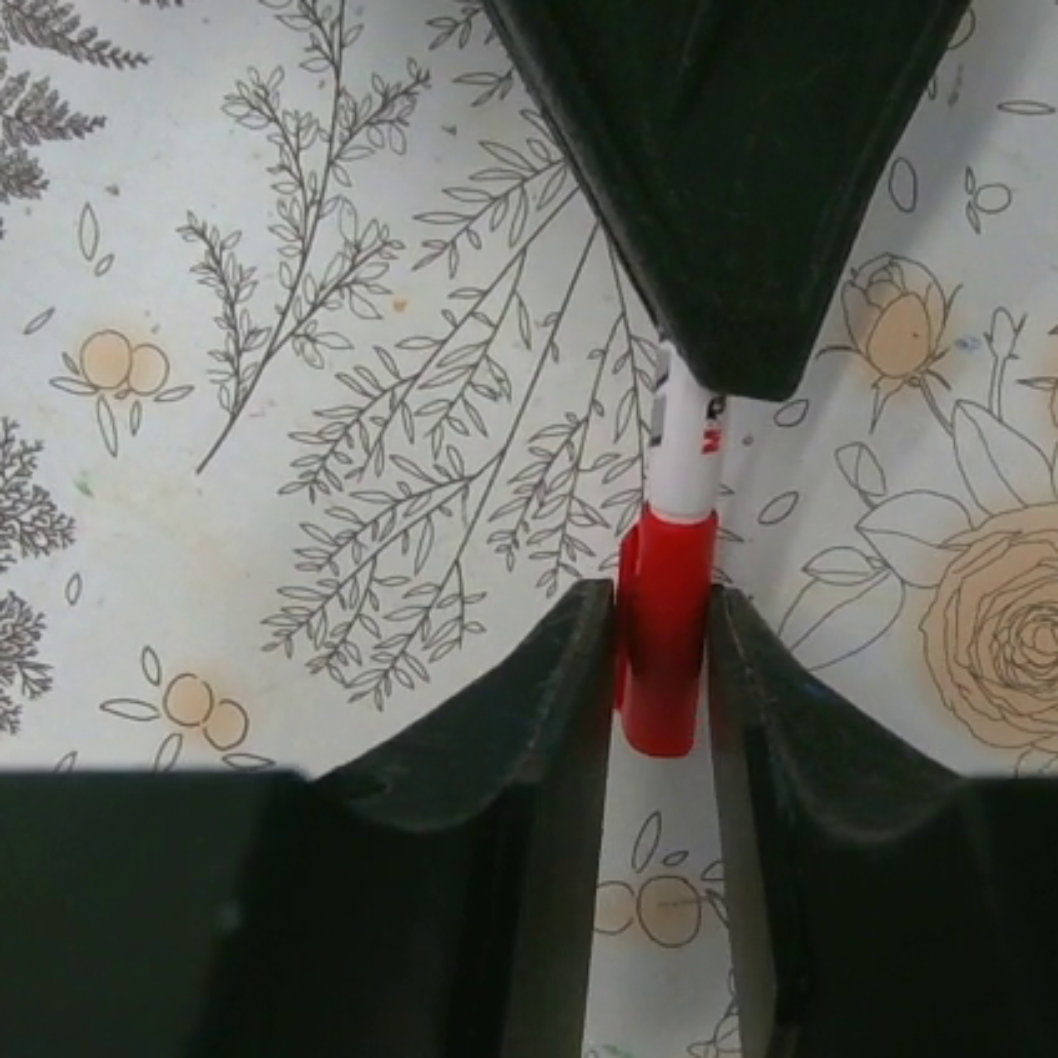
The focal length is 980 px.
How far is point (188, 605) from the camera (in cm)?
17.0
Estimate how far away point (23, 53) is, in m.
0.165
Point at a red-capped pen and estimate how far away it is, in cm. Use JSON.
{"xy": [669, 552], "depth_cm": 13.7}
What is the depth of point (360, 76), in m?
0.160
